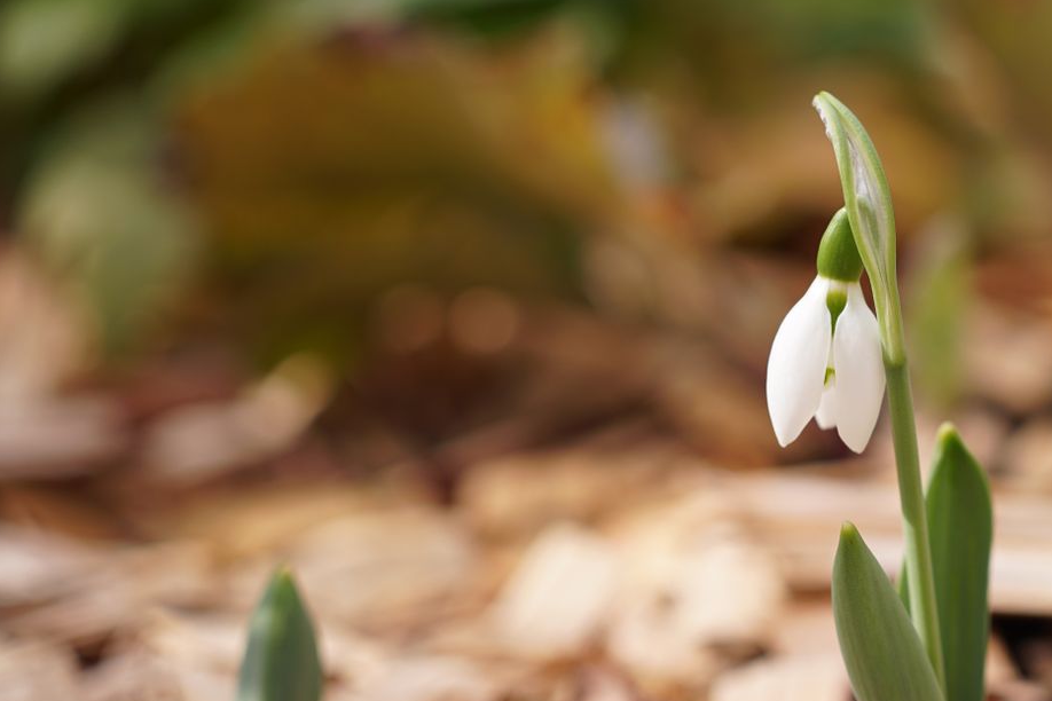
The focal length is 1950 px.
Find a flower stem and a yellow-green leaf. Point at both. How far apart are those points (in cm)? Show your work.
Flower stem: pixel (912, 512), depth ≈ 22.8 cm
Yellow-green leaf: pixel (896, 693), depth ≈ 23.0 cm
Offset across the image ≈ 2.2 cm
Depth offset = 23.0 − 22.8 = 0.2 cm
Total distance = √(offset across the image² + depth offset²) = √(2.2² + 0.2²) = 2.2 cm
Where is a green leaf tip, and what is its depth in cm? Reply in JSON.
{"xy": [960, 595], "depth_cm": 24.5}
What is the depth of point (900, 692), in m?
0.230
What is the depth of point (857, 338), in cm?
22.0
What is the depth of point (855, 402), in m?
0.221
